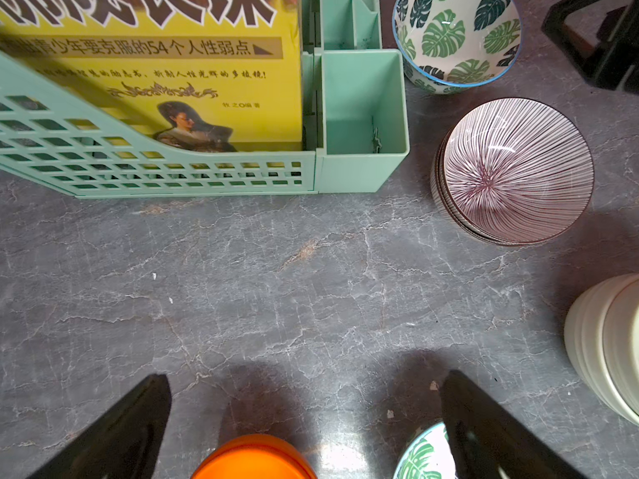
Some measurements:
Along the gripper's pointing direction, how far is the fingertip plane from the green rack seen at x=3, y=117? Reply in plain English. 106mm ahead.
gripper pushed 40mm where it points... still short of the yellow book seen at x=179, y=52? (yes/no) Yes.
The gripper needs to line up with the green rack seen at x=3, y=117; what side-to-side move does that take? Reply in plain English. Probably 170mm left.
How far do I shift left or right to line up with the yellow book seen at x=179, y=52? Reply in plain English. 61mm left, more or less.
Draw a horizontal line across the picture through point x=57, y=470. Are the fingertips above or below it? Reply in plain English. The fingertips appear above point x=57, y=470 in the picture.
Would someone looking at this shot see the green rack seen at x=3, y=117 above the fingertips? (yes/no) Yes.
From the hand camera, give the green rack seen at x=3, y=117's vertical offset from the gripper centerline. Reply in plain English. Offset is 68mm up.
